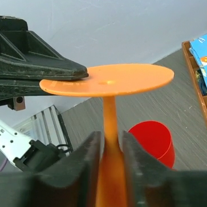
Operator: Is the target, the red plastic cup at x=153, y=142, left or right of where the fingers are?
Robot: right
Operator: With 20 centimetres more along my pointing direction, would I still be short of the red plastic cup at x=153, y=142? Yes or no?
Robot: no
